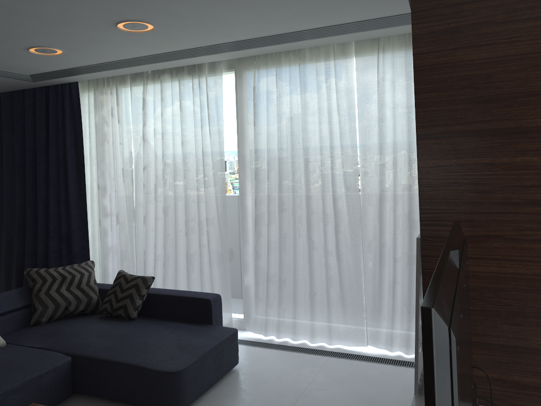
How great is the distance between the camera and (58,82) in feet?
16.5

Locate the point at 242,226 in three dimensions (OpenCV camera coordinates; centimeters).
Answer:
(-25, 21, 435)

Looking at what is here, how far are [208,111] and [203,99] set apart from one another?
0.14 m

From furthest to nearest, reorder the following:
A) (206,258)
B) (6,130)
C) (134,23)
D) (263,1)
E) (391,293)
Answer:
(6,130)
(206,258)
(391,293)
(134,23)
(263,1)

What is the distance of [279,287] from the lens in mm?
4231

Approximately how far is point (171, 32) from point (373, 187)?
2007 mm

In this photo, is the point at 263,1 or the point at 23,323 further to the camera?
the point at 23,323

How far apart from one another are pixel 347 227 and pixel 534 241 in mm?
2095

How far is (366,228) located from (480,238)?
1.90 meters

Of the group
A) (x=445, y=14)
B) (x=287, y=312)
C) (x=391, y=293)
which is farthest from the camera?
(x=287, y=312)

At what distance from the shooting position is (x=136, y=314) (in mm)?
3957

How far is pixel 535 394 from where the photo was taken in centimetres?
197

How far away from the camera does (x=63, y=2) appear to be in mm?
2657

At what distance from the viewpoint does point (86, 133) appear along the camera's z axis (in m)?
5.13

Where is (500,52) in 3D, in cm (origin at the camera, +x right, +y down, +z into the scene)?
(96, -62, 190)

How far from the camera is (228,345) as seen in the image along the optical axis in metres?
3.59

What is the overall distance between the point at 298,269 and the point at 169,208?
1.48 metres

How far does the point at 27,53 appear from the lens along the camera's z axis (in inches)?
148

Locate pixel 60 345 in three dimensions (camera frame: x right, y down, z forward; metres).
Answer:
(-1.52, 1.02, 3.48)

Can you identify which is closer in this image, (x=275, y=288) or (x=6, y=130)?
(x=275, y=288)

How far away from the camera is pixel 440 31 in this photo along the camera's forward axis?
1980mm

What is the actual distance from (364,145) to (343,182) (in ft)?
1.16

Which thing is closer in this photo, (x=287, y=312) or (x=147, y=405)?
(x=147, y=405)
